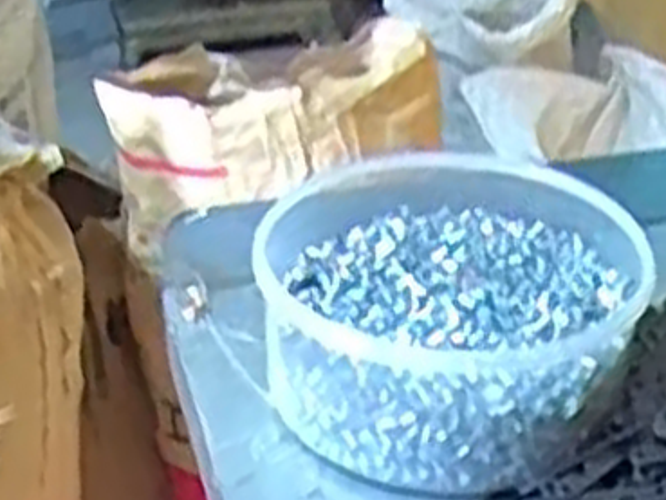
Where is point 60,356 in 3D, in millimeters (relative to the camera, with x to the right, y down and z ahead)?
(-248, 97, 1295)

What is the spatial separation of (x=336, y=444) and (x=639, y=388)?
0.402 ft

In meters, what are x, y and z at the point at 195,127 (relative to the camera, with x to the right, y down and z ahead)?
(-0.128, -0.114, 1.339)

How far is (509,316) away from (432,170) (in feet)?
0.332

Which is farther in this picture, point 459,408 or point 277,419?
point 277,419

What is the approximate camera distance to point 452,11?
2409mm

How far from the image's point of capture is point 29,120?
1.677 meters

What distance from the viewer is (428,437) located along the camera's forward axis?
1.718 ft

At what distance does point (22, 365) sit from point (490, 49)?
1.284m

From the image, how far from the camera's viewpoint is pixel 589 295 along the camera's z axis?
566mm

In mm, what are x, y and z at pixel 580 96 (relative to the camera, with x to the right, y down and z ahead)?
(391, -242, 2316)

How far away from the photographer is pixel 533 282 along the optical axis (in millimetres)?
572

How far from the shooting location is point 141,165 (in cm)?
144.0

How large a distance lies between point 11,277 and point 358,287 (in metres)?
0.723

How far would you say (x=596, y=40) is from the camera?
2.723m

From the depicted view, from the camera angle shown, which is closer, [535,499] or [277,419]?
[535,499]

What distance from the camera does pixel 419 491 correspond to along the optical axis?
0.534m

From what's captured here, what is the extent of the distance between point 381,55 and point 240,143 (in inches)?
7.41

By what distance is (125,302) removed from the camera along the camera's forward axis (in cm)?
157.3

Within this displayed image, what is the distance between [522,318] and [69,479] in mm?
852
